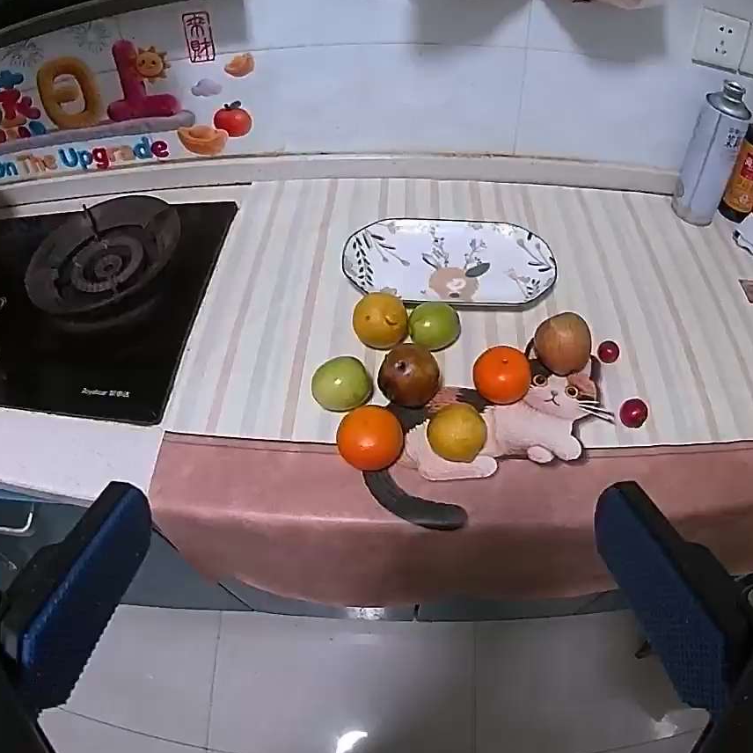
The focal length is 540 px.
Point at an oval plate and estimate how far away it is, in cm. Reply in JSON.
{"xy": [449, 262], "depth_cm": 71.4}
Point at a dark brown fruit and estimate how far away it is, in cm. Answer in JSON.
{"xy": [408, 374], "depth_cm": 54.2}
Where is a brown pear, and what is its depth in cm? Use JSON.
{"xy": [562, 343], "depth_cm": 56.6}
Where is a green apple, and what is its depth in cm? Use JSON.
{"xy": [434, 325], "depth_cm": 59.4}
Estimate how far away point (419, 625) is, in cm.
110.1
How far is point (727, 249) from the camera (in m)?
0.735
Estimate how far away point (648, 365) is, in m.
0.597
